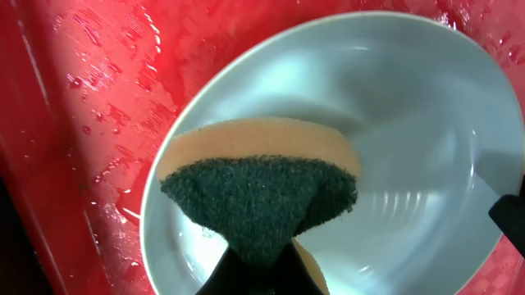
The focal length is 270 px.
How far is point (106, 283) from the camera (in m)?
0.13
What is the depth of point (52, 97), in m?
0.10
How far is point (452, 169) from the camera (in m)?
0.14
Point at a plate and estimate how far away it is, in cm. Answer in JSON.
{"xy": [380, 74], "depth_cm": 11.5}
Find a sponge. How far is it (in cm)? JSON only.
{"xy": [257, 174], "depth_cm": 6.7}
